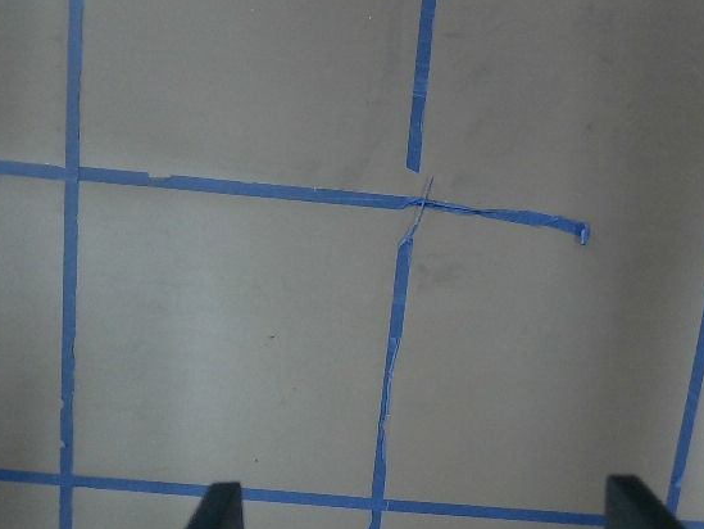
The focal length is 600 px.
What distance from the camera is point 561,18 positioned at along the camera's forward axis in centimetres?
41.6

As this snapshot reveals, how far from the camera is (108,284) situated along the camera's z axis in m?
0.45

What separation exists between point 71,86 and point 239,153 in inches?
4.93

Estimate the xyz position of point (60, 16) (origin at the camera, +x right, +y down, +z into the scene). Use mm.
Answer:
(-202, -172, 423)

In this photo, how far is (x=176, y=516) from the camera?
47.4cm

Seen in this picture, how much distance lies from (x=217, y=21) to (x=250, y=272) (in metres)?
0.18

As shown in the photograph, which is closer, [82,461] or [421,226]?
[421,226]

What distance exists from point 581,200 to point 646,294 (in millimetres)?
89

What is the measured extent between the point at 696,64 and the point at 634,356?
21.8 centimetres

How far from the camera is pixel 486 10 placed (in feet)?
1.37

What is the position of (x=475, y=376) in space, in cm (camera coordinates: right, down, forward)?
(9.5, 8.7, 45.4)

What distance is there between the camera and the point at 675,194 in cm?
43.2

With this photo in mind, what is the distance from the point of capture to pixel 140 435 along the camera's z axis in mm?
465

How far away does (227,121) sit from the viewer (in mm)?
431

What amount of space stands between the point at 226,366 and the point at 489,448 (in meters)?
0.21

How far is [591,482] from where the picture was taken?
46.4cm

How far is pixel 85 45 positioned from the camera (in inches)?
16.76

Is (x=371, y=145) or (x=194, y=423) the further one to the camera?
(x=194, y=423)

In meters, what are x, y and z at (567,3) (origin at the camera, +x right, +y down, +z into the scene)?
(0.151, -0.183, 0.415)

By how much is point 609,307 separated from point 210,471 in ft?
1.09

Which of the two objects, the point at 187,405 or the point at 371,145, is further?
the point at 187,405
